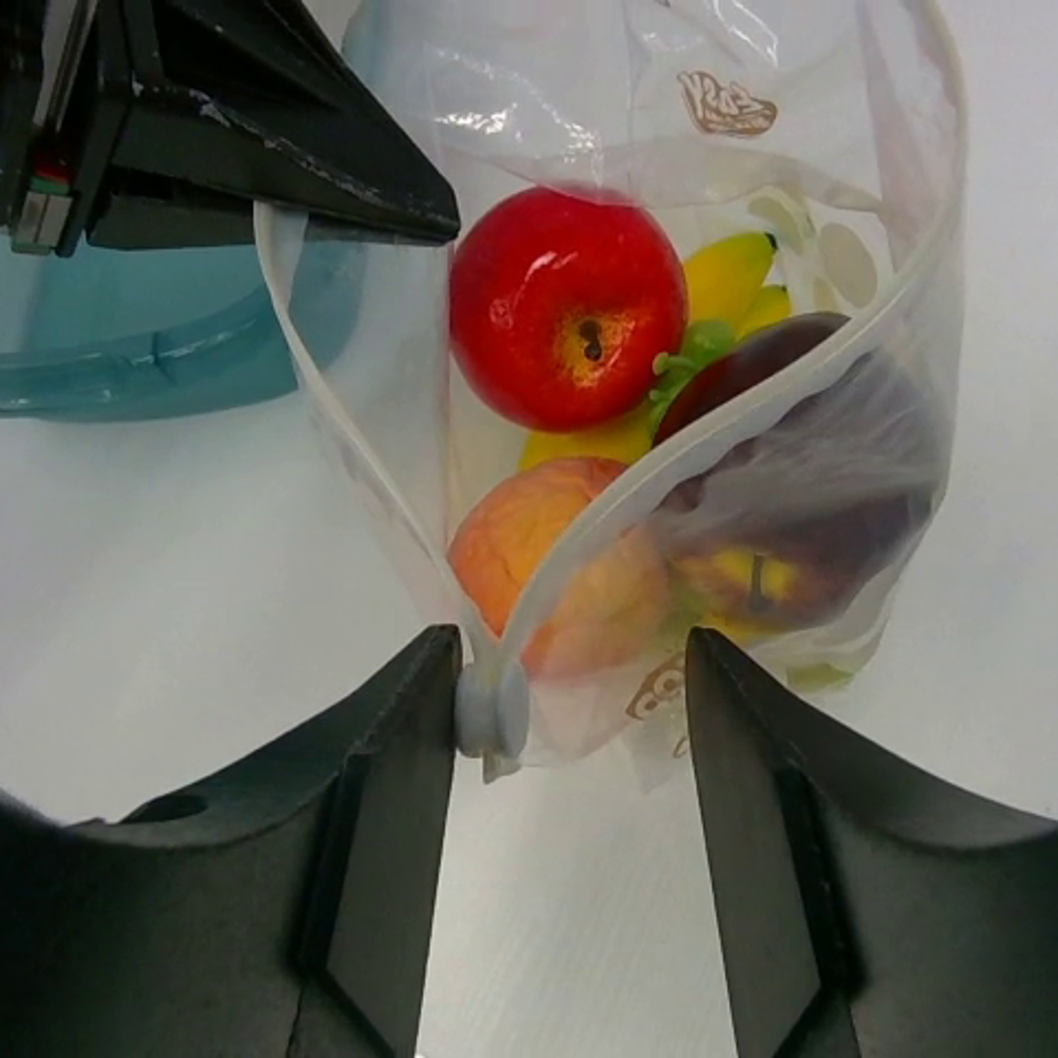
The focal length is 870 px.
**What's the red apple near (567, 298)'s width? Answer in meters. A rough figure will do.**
Around 0.07 metres.

